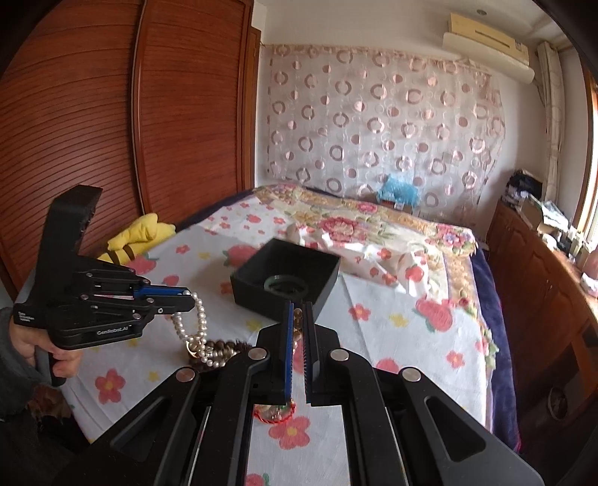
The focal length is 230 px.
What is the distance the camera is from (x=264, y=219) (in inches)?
44.64

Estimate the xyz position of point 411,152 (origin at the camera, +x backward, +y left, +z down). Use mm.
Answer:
(-1691, -987, -864)

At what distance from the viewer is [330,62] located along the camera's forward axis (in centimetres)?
152.4

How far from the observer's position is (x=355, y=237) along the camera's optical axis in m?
1.092

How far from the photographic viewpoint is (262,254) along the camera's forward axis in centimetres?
38.2

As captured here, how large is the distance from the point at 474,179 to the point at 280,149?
73.89 inches

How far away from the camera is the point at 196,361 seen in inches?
9.55

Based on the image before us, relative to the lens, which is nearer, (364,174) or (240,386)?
(240,386)

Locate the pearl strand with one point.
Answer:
[199, 321]

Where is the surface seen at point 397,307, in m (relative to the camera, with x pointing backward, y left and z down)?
(-0.348, -0.164, 0.091)

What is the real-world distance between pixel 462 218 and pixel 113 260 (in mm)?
2371

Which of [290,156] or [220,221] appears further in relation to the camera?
[290,156]

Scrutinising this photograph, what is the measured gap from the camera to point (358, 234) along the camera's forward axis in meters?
1.128

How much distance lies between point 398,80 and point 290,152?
1264mm

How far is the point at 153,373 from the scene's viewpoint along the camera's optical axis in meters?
0.221

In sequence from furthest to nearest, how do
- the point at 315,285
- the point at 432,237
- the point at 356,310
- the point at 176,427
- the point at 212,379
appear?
the point at 432,237 > the point at 315,285 > the point at 356,310 > the point at 212,379 > the point at 176,427

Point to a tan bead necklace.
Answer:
[296,321]

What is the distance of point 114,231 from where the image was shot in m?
0.732

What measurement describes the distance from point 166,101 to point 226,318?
0.970 metres
